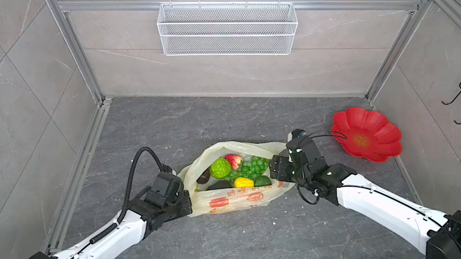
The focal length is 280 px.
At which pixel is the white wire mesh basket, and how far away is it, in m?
(192, 33), 0.901 m
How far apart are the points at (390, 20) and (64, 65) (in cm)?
116.6
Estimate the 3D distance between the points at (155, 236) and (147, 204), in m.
0.274
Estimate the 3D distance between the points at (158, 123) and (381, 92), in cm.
95.7
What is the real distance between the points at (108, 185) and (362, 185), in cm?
79.0
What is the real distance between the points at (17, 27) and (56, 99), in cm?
25.5
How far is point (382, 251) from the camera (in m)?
0.834
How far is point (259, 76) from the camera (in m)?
1.191
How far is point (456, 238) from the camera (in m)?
0.477
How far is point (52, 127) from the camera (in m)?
0.941
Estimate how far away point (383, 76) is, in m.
1.166
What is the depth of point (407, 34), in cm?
101.2
